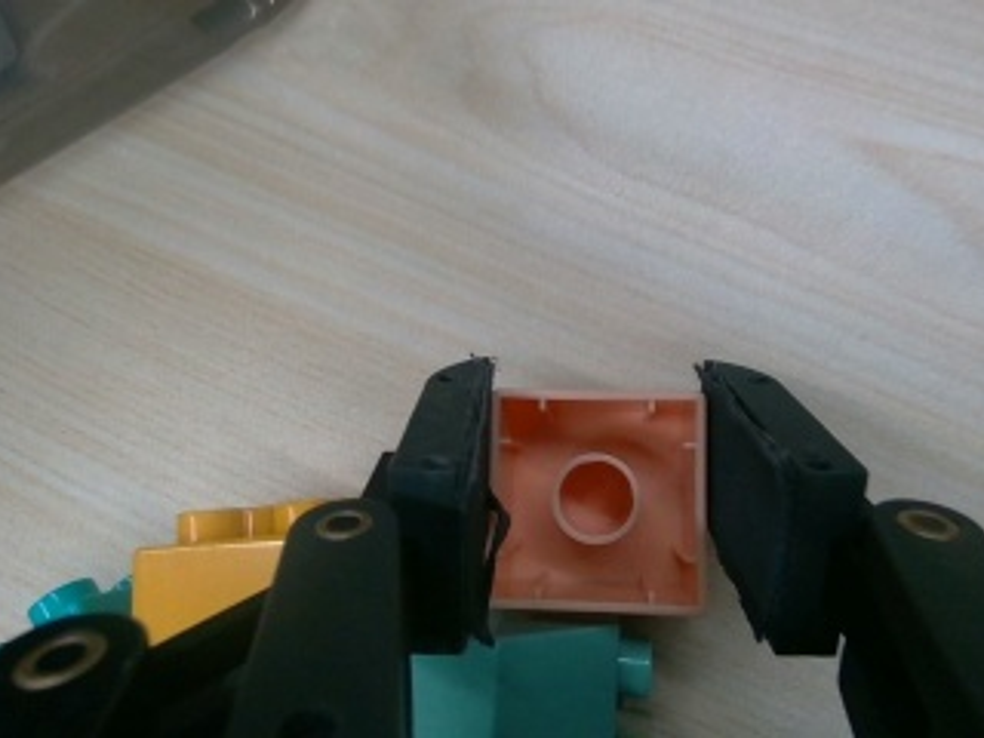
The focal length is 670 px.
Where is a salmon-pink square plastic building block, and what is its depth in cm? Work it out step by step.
Location: (598, 453)
Edges: (598, 395), (598, 610)
Size in the image = 610 − 395 = 215 px
Actual size ≈ 2.9 cm
Distance = focal length × actual size / size in the image = 670 × 2.9 / 215 = 9.0 cm
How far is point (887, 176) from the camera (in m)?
0.125
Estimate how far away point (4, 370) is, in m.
0.140
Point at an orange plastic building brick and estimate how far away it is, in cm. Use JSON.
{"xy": [198, 576], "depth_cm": 8.6}
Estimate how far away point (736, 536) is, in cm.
8.4
